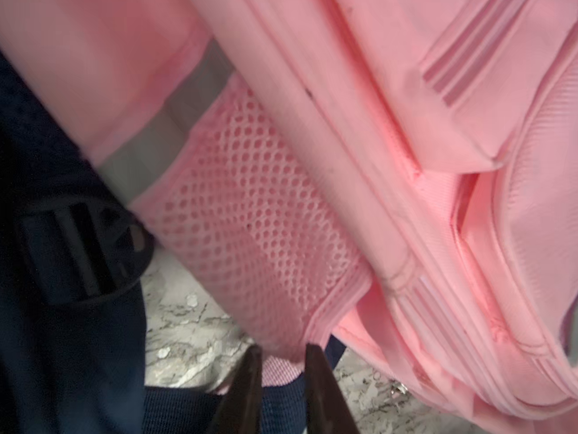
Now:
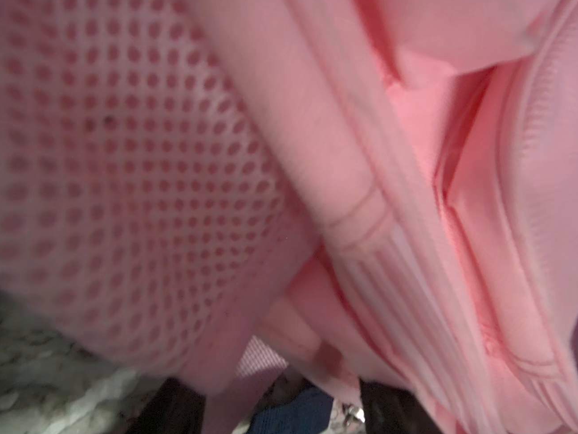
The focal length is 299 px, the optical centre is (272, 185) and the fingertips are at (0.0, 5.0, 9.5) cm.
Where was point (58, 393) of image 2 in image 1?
[192, 349]
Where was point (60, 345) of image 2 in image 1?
[193, 316]
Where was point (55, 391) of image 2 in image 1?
[191, 348]
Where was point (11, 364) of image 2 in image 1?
[166, 328]
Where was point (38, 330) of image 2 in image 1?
[181, 306]
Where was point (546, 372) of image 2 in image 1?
[539, 351]
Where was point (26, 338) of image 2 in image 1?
[174, 311]
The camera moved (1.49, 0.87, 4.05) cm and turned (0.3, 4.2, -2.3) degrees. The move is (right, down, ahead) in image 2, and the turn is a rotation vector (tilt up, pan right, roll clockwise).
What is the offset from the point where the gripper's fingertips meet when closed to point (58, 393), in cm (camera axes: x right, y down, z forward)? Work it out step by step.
In image 1: (192, 349)
Lens distortion: small
Corrected for the turn = (192, 349) rotated by (-0.3, -4.2, 2.3) degrees = (161, 351)
Disparity in x = 161 − 58 = 103 px
Pixels from centre = 161 − 272 = -111 px
Depth = (focal length × move right − pixels from centre × move ahead) ÷ disparity = (299 × 1.49 − (-111) × 4.05) ÷ 103 = (445.51 − (-449.55)) ÷ 103 = 895.06 ÷ 103 = 8.7 cm
Right of the camera ≈ -6.3 cm
Down from the camera ≈ 5.7 cm
Offset = (right, down, depth) − fingertips = (-6.3, 5.7, 8.7) − (0.0, 5.0, 9.5) = (-6.3, 0.7, -0.8) cm
Would closing now pinch that exact spot? no
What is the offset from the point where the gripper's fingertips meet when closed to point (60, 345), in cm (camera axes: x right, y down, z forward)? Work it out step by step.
In image 1: (193, 316)
Lens distortion: small
Corrected for the turn = (193, 316) rotated by (-0.3, -4.2, 2.3) degrees = (163, 317)
Disparity in x = 163 − 60 = 103 px
Pixels from centre = 163 − 272 = -109 px
Depth = (focal length × move right − pixels from centre × move ahead) ÷ disparity = (299 × 1.49 − (-109) × 4.05) ÷ 103 = (445.51 − (-441.45)) ÷ 103 = 886.96 ÷ 103 = 8.6 cm
Right of the camera ≈ -6.1 cm
Down from the camera ≈ 4.3 cm
Offset = (right, down, depth) − fingertips = (-6.1, 4.3, 8.6) − (0.0, 5.0, 9.5) = (-6.1, -0.7, -0.9) cm
Would closing now pinch that exact spot? no
